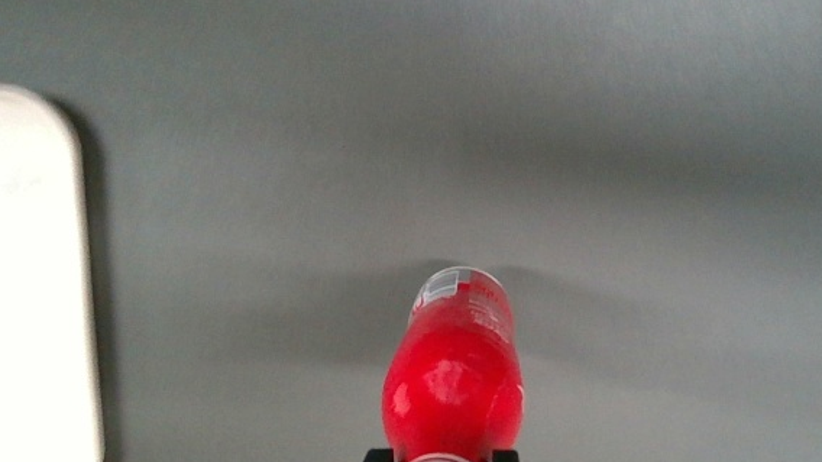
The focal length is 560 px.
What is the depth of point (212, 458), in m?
0.377
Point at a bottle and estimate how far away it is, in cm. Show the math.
Position in the image: (452, 377)
Edge pixels: (385, 433), (517, 433)
Apparent size = 517 − 385 = 132 px
Actual size ≈ 4.2 cm
Distance = focal length × actual size ÷ apparent size = 560 × 4.2 ÷ 132 = 17.8 cm
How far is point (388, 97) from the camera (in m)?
0.312
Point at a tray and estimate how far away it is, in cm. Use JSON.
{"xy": [42, 306], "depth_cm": 34.7}
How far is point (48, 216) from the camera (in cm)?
33.1
